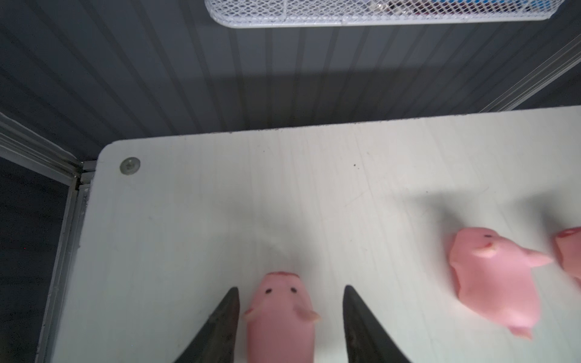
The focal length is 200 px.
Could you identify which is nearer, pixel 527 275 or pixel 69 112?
pixel 527 275

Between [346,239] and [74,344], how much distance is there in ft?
0.477

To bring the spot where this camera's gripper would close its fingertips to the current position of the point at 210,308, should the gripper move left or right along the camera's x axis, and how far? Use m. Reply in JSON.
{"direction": "left", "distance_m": 0.041}

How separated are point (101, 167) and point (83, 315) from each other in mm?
78

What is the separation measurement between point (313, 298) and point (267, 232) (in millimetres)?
43

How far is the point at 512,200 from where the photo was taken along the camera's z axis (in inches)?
5.69

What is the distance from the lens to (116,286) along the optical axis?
0.107 m

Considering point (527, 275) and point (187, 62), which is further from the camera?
point (187, 62)

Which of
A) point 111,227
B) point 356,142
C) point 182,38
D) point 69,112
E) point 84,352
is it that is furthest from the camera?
point 69,112

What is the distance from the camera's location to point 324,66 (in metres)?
0.397

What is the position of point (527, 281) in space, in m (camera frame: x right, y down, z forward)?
(0.116, 0.046, 0.100)

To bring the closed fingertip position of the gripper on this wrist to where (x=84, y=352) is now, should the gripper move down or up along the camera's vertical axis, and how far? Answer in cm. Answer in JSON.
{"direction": "down", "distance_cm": 2.5}

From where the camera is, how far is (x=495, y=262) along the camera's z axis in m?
0.104

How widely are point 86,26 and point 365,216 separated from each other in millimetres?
409

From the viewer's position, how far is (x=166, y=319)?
0.339 ft

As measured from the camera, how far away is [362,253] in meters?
0.123

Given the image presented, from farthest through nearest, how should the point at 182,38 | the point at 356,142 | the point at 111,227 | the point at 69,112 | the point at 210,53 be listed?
1. the point at 69,112
2. the point at 210,53
3. the point at 182,38
4. the point at 356,142
5. the point at 111,227

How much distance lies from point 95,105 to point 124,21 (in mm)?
187

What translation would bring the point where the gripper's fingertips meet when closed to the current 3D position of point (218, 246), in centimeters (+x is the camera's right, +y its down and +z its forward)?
(-4.1, -1.6, 2.4)

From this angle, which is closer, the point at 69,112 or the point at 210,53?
the point at 210,53

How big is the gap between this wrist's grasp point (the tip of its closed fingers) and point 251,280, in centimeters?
2.8

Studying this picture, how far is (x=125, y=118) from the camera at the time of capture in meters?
0.419

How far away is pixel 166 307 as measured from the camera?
10.5 centimetres

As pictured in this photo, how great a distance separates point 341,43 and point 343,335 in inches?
15.80

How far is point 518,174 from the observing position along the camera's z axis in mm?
153

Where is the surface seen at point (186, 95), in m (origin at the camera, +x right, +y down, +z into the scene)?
(-0.203, -0.157, 0.398)

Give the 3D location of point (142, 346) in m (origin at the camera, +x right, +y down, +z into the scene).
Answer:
(-0.072, 0.074, 0.098)
